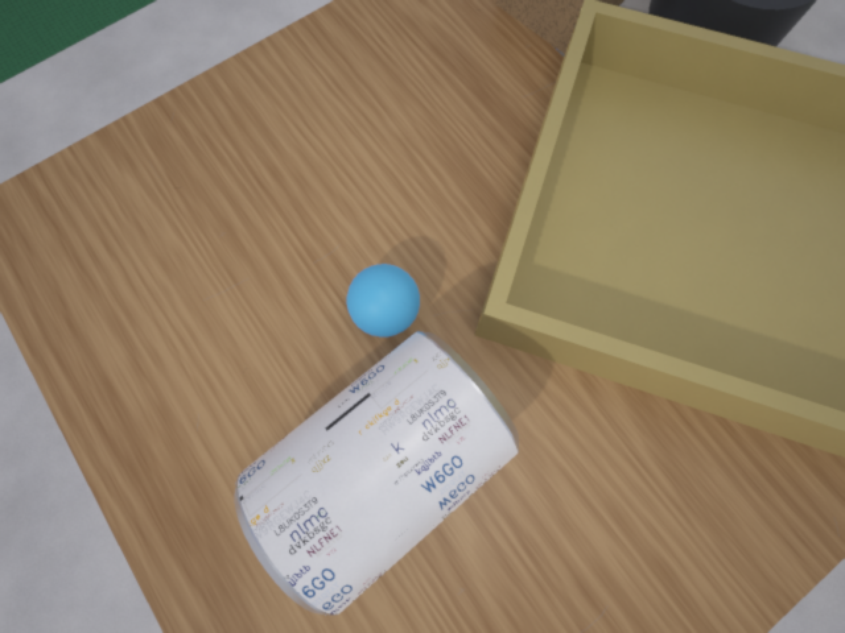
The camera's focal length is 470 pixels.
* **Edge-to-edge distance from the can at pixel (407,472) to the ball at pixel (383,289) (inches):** 0.5
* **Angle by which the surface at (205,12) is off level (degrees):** 0
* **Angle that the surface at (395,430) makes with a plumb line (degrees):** 83
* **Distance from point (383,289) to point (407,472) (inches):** 3.7
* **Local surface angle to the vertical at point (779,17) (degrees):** 0
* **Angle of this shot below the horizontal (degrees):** 74
